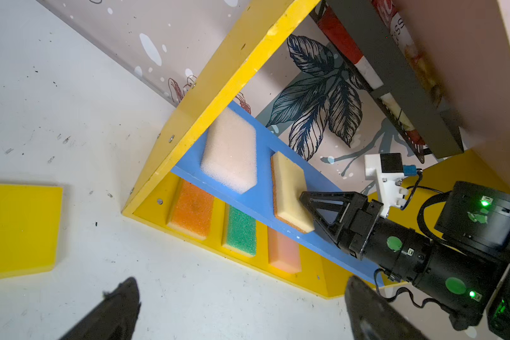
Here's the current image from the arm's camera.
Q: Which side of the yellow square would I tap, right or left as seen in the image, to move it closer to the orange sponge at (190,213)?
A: Left.
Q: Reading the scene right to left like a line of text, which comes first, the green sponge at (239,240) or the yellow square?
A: The green sponge.
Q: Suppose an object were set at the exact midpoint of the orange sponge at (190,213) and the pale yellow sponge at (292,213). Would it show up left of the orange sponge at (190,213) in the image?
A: No.
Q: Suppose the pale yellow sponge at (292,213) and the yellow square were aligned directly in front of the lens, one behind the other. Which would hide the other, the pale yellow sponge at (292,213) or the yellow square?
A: The yellow square.
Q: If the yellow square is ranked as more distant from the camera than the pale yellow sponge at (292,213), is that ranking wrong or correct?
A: Wrong.
